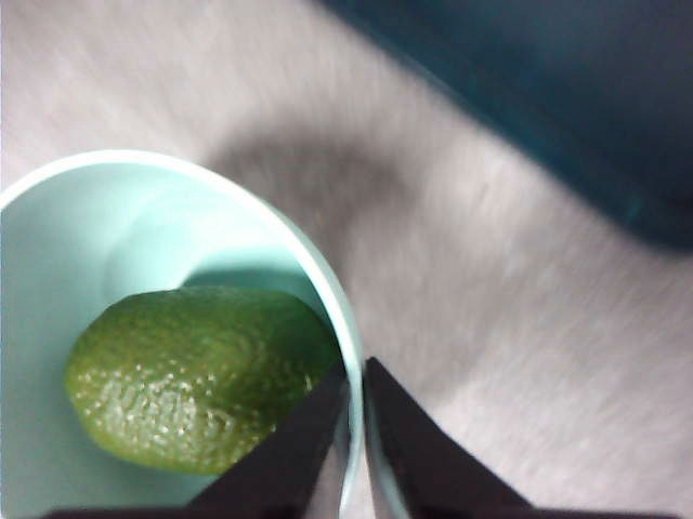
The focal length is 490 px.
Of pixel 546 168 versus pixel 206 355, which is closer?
pixel 206 355

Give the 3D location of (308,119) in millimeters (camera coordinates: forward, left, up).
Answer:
(168, 16, 48)

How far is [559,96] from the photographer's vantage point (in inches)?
5.88

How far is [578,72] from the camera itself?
147 mm

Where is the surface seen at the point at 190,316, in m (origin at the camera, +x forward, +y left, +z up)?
(0.129, 0.043, -0.015)

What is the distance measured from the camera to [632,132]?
0.481 feet

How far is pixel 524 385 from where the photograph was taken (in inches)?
6.56

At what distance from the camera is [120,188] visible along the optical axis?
0.14 meters

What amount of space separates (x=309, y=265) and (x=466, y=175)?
77 mm

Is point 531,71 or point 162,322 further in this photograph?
point 531,71

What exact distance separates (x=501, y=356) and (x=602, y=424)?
0.129 ft

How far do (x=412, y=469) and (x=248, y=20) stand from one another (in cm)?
15.3

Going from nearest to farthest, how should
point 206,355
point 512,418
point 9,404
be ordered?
point 206,355 < point 9,404 < point 512,418

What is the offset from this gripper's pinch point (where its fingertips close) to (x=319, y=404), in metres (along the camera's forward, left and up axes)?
(-0.027, 0.008, 0.001)

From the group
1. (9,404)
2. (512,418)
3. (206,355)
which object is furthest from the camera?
(512,418)

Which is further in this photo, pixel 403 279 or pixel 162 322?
pixel 403 279

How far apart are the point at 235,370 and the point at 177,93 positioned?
0.11 metres

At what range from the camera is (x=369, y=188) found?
0.550 feet

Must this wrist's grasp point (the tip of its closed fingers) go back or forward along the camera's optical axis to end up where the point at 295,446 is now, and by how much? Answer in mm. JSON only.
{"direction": "back", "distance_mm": 42}

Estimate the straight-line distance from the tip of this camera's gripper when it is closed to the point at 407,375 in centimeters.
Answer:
5.5

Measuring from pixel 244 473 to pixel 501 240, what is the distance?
0.380ft

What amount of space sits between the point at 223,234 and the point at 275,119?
0.147 ft

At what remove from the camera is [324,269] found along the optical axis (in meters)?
0.11

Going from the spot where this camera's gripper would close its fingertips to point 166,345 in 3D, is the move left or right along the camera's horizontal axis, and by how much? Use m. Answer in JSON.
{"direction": "left", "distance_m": 0.048}

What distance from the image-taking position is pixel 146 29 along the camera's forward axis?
174mm

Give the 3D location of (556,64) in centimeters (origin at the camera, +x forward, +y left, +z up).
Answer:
(14.8, -6.1, 5.9)

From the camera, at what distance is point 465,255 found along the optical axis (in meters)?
0.17
